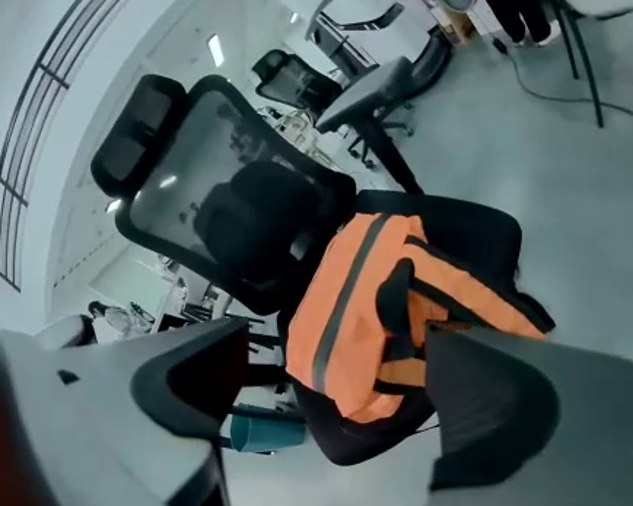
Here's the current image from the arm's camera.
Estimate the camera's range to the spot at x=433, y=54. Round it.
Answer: 107 cm
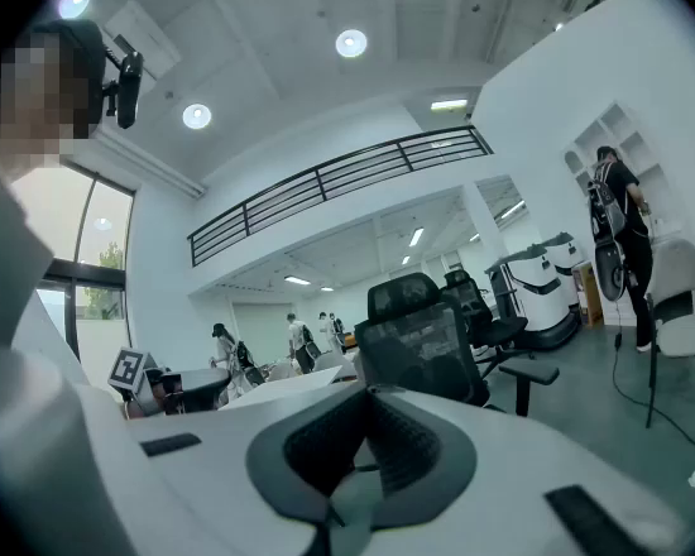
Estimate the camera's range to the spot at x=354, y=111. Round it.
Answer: 320 cm
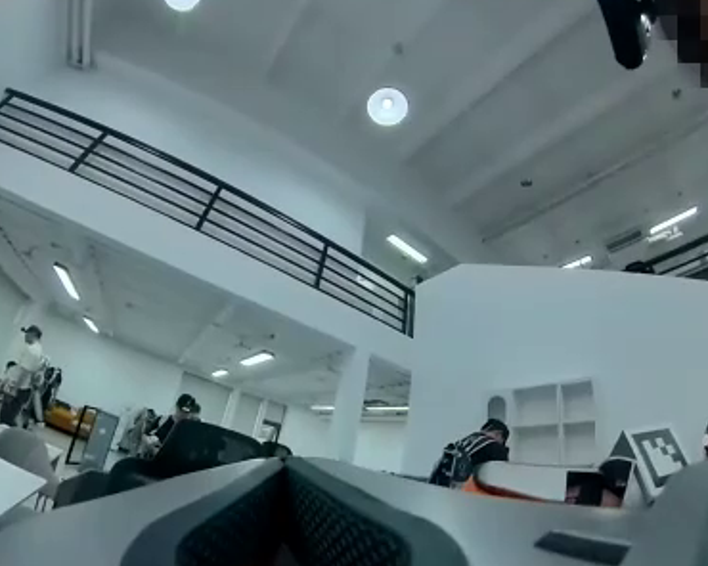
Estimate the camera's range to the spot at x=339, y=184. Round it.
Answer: 445 cm
